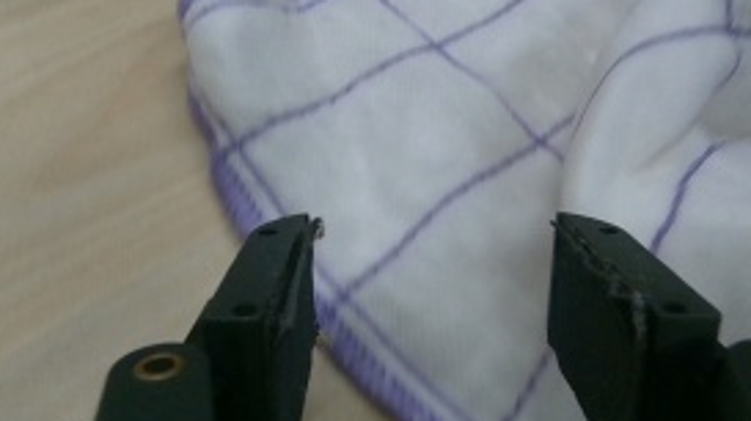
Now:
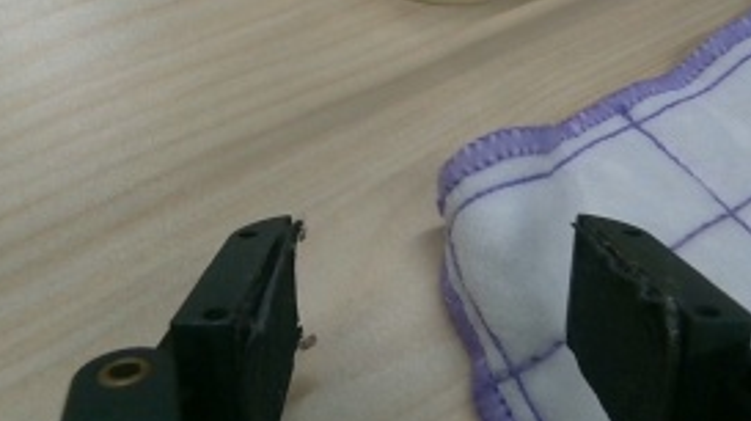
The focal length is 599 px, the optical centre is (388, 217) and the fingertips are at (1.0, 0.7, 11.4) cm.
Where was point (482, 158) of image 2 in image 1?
out of view
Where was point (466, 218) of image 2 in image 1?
[200, 24]
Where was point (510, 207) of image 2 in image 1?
[243, 21]
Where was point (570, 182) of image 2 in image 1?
[306, 23]
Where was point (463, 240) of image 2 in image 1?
[195, 41]
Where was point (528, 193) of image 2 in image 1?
[263, 16]
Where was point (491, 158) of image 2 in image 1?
out of view
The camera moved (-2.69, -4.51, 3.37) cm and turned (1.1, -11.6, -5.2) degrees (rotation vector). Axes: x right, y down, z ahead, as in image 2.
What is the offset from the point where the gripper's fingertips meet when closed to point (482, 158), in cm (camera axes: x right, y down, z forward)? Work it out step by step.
Same point in image 1: out of view, so can't triangulate
Depth ≈ 12.7 cm
Right of the camera = (x - centre x) * depth / focal length = (482 - 388) * 12.7 / 599 = 2.0 cm
Down from the camera = (y - centre y) * depth / focal length = (158 - 217) * 12.7 / 599 = -1.3 cm
Offset = (right, down, depth) - fingertips = (2.0, -1.3, 12.7) - (1.0, 0.7, 11.4) = (1.0, -2.0, 1.3) cm
Between the fingers? no
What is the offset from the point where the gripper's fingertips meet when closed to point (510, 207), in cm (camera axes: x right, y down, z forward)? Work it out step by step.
Same point in image 1: (243, 21)
Lens distortion: small
With the camera's turn undone = (243, 21) rotated by (-1.1, 11.6, 5.2) degrees = (384, 32)
Disparity in y = 32 - 207 = -175 px
Pixels from centre = 32 - 217 = -185 px
Depth = (focal length * move down - pixels from centre * move ahead) / disparity = (599 * (-4.51) - (-185) * 3.37) / (-175) = (-2701.49 - (-623.45)) / (-175) = -2078.04 / (-175) = 11.9 cm
Right of the camera = (x - centre x) * depth / focal length = (510 - 388) * 11.9 / 599 = 2.4 cm
Down from the camera = (y - centre y) * depth / focal length = (207 - 217) * 11.9 / 599 = -0.2 cm
Offset = (right, down, depth) - fingertips = (2.4, -0.2, 11.9) - (1.0, 0.7, 11.4) = (1.4, -0.9, 0.5) cm
Between the fingers? maybe
